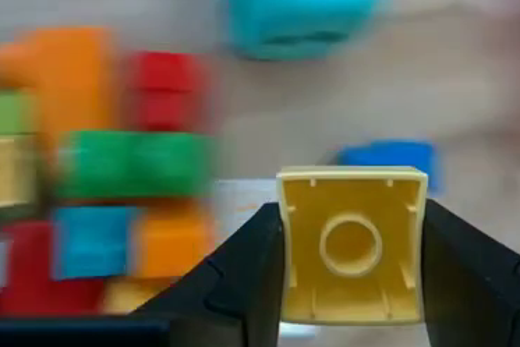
**Question:** If you edit the photo so the yellow block @ column 352, row 206 and the small light-blue plastic block @ column 91, row 226 trade places, would the small light-blue plastic block @ column 91, row 226 then be on the right or left of the yellow block @ column 352, row 206?
**Answer:** right

**Question:** In the camera's image, would moving the small light-blue plastic block @ column 91, row 226 straight to the right head it toward the yellow block @ column 352, row 206?
**Answer:** yes

**Question:** Picture a shutter sliding up over the image from the bottom. Which gets covered first: the red block @ column 35, row 296 or the small light-blue plastic block @ column 91, row 226?
**Answer:** the red block

**Question:** Treating the image as a 2D array with row 0 at the bottom, is the yellow block @ column 352, row 206 in a higher-numbered row than the red block @ column 35, row 296?
**Answer:** yes

**Question:** If the small light-blue plastic block @ column 91, row 226 and the yellow block @ column 352, row 206 were slid sideways until both sat on one line of sight from the camera, which would be hidden behind the other, the yellow block @ column 352, row 206 or the small light-blue plastic block @ column 91, row 226?
**Answer:** the small light-blue plastic block

